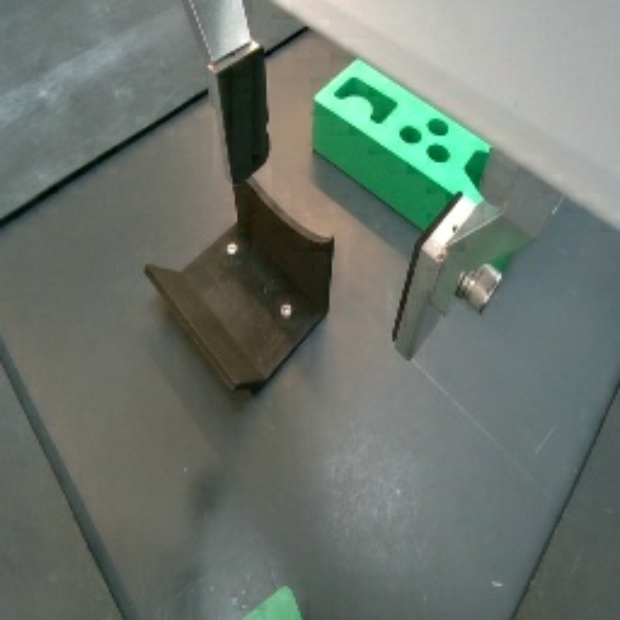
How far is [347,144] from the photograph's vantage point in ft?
1.315

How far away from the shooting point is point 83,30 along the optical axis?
16.48 inches

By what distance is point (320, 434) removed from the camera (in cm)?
29.6

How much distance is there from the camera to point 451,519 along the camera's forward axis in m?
0.269

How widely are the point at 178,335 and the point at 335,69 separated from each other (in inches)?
14.06

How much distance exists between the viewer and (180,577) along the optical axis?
252mm

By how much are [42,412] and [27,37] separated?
0.991 feet

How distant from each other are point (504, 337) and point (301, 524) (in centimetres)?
21.5

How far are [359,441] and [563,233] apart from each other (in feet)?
0.922

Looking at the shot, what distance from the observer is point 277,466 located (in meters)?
0.285

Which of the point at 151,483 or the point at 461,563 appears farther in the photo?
the point at 151,483

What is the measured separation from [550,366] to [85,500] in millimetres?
381

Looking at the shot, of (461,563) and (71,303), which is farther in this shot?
(71,303)

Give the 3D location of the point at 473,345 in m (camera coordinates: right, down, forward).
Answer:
(0.150, 0.023, 0.331)

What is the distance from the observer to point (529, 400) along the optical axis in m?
0.309

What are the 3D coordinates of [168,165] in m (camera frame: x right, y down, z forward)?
(-0.154, -0.123, 0.430)

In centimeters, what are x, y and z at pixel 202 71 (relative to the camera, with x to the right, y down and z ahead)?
(-12.9, -23.0, 48.2)

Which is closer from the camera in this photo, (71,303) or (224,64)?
(224,64)

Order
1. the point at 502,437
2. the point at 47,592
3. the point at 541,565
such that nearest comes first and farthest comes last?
the point at 47,592, the point at 541,565, the point at 502,437

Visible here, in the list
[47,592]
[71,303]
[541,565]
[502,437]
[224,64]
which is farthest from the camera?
[71,303]

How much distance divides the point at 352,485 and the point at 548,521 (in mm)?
141

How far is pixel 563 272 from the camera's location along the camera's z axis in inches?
14.43

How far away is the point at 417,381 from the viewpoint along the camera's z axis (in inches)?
12.43
